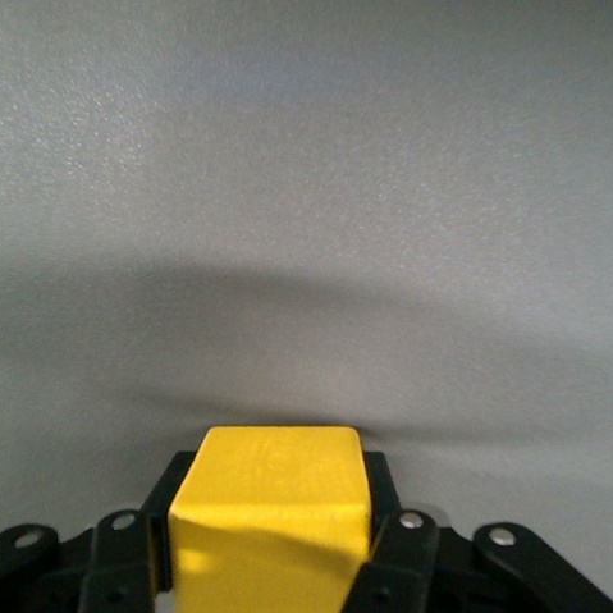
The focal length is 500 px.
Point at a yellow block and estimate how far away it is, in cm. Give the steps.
Position in the image: (268, 517)
Edges: (168, 520), (369, 520)
Size in the image = 369 - 168 = 201 px
Actual size ~ 4.8 cm
Distance from the camera = focal length * actual size / size in the image = 500 * 4.8 / 201 = 11.9 cm
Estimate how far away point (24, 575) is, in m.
0.099
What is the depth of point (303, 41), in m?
0.147
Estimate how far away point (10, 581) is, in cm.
9.6
